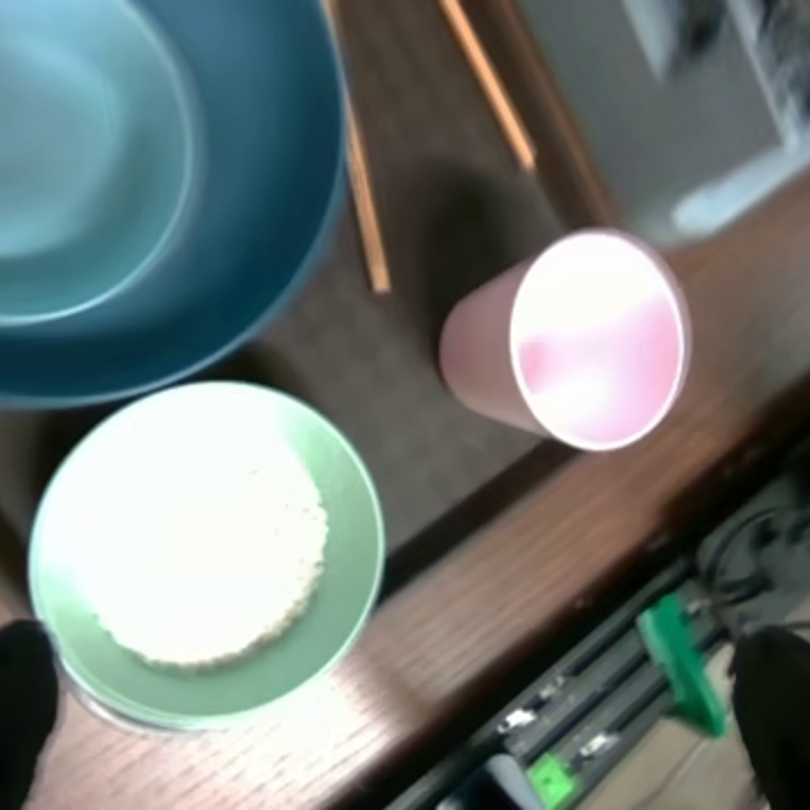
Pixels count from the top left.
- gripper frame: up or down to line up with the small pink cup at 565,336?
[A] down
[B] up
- A
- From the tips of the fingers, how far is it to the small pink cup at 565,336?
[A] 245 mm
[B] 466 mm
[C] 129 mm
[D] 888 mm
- A
